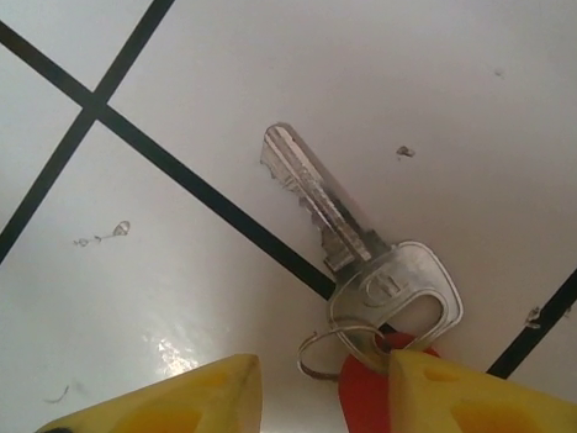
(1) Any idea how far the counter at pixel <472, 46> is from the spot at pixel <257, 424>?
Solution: The direct distance between the counter at pixel <472, 46> and the spot at pixel <257, 424> works out to 8 cm.
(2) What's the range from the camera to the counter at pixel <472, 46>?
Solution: The counter at pixel <472, 46> is at a depth of 9 cm.
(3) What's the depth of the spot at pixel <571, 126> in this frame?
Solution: The distance from the camera to the spot at pixel <571, 126> is 9 cm.
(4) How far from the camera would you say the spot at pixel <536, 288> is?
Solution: The spot at pixel <536, 288> sits 9 cm from the camera.
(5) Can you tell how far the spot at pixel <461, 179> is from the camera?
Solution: From where the picture was taken, the spot at pixel <461, 179> is about 9 cm away.
